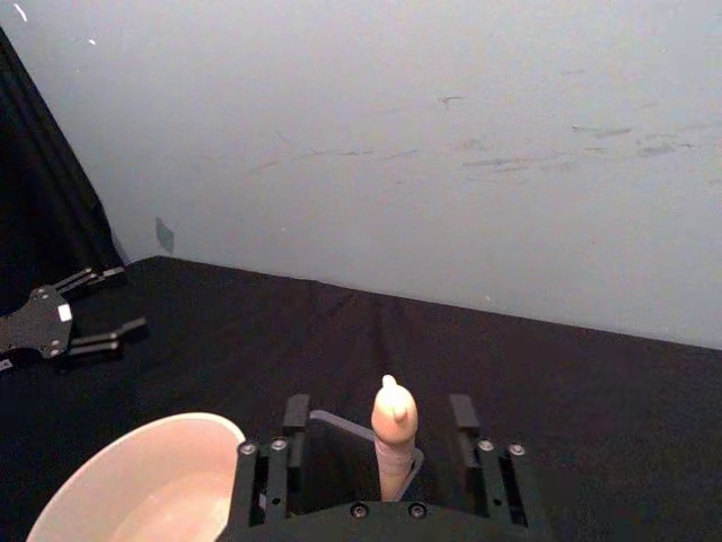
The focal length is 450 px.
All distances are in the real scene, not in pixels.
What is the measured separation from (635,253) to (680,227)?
0.038m

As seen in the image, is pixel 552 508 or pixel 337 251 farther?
pixel 337 251

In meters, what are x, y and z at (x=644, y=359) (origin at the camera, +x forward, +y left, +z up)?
(0.357, -0.232, -0.072)

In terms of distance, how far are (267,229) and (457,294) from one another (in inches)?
11.49

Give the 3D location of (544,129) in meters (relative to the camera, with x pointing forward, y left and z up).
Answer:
(0.356, -0.149, 0.114)

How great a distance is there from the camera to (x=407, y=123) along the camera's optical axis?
1.391 ft

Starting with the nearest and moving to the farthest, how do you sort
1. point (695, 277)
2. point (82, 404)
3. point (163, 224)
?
1. point (695, 277)
2. point (82, 404)
3. point (163, 224)

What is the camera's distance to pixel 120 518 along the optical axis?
0.299m

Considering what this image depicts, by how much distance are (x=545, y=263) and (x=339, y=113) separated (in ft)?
0.841

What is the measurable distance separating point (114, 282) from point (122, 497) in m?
0.205

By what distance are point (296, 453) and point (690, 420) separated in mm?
305

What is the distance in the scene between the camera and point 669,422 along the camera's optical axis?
30.6 cm

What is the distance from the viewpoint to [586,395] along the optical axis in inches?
13.47

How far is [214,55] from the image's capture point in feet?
1.726

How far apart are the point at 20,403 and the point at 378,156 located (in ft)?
1.629

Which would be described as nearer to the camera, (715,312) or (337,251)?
(715,312)

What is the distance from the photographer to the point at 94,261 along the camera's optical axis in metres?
0.935

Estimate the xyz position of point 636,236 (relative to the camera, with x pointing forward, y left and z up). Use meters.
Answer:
(0.354, -0.224, 0.028)

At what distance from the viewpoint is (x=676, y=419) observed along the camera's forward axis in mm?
306

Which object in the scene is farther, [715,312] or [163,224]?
[163,224]

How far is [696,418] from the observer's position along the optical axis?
30.4cm

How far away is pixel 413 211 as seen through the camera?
0.472m

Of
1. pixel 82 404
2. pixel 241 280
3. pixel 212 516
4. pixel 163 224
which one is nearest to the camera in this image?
pixel 212 516
